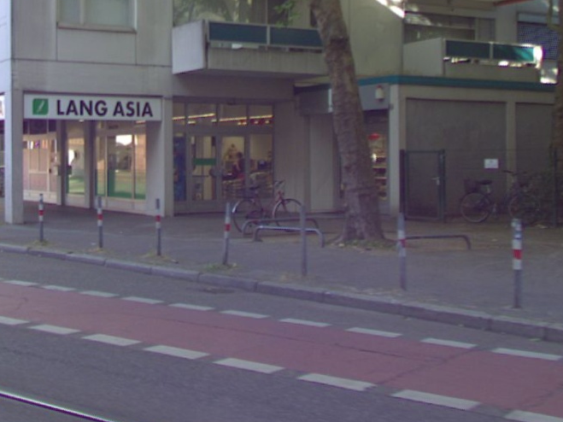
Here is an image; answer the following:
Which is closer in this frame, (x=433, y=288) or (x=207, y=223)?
(x=433, y=288)

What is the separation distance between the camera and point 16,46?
19626mm

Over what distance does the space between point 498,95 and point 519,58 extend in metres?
4.88

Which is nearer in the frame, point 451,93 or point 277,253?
point 277,253

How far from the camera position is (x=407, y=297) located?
399 inches

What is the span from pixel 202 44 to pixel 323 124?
17.4 feet

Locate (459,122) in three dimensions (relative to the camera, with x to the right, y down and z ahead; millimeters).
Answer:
(4372, -2218, 22934)

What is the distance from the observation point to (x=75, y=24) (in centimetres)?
2076

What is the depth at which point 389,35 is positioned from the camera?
26876 millimetres

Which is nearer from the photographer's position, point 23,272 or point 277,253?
point 23,272

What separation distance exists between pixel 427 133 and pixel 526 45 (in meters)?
7.65

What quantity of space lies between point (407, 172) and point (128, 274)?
10.6 m

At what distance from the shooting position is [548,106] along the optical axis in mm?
24868

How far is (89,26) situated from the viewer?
68.4 ft

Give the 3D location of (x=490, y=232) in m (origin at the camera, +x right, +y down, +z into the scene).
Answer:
(4.16, 0.40, 18.87)

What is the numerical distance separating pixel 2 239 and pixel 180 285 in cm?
660

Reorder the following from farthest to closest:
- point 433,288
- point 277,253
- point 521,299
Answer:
point 277,253 > point 433,288 > point 521,299

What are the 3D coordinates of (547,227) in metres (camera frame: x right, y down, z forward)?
(5.40, 0.29, 19.53)

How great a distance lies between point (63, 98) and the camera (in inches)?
807

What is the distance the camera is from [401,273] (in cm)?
1193

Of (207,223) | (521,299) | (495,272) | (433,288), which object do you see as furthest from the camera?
(207,223)

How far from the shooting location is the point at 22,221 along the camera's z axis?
19.9m

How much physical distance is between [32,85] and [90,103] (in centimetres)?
164
